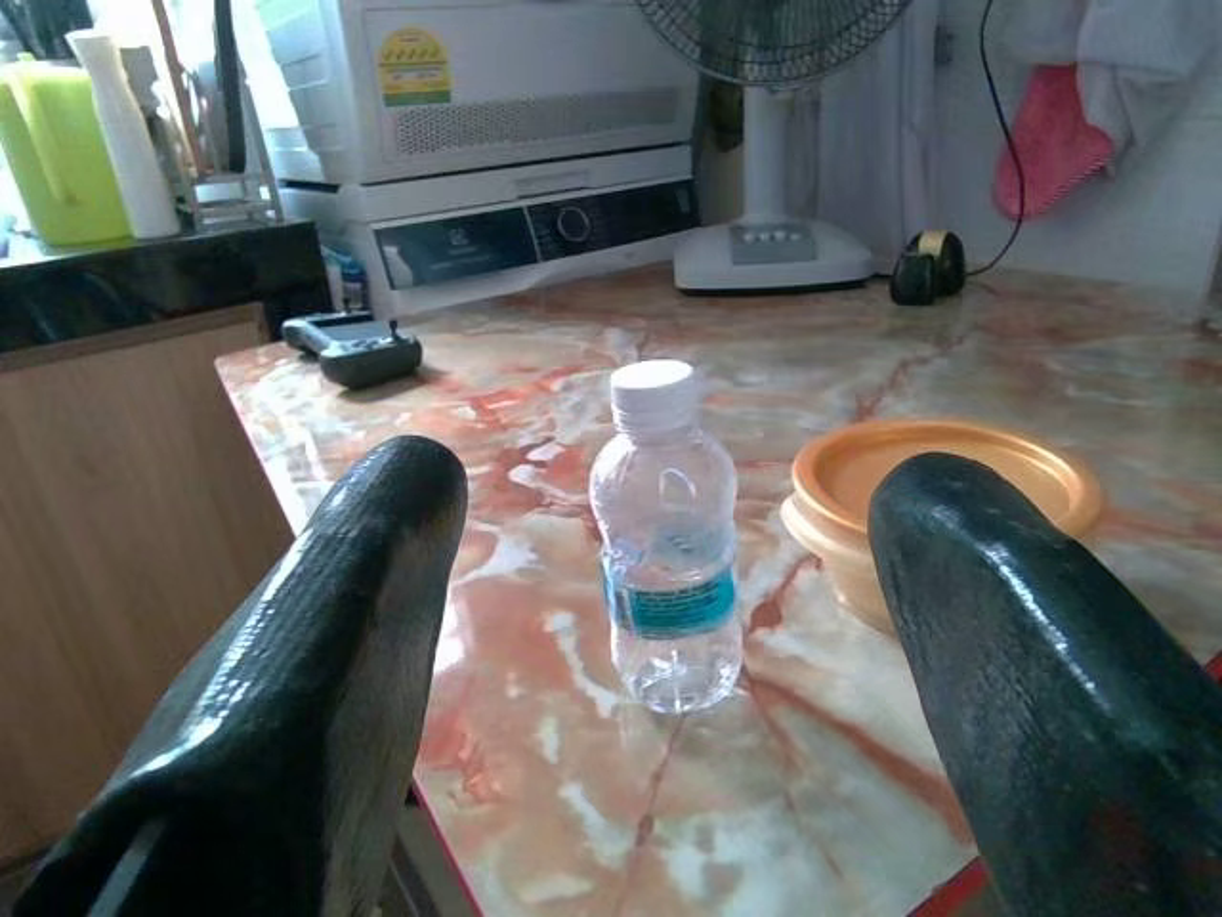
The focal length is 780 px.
**How wide should I open the fingers to get around the bottle? A rough figure will do. Say it as you would aloud.**
five centimetres

**Quick one: depth of the bottle? A rough figure will do. Say it as you would aloud.**
twenty-seven centimetres

